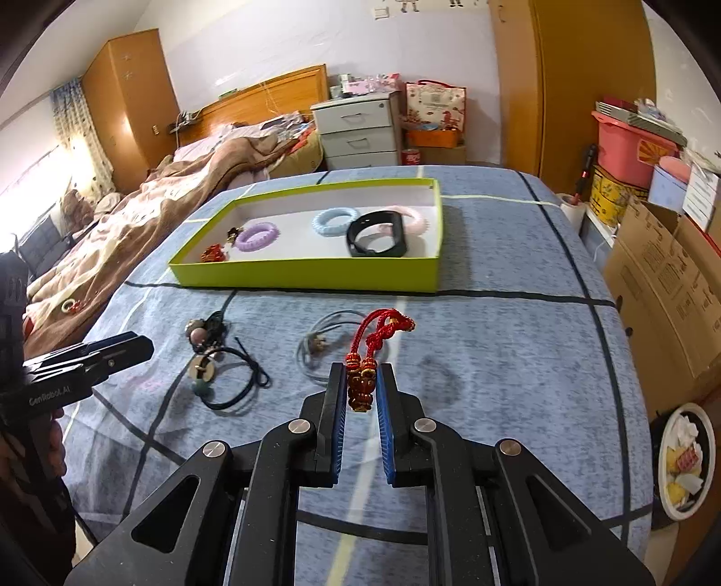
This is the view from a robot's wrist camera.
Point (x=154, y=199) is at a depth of 1.01 metres.
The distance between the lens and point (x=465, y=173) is 0.35 metres.
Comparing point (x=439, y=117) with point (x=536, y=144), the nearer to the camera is point (x=536, y=144).
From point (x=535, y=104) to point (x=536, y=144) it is 0.16 metres.
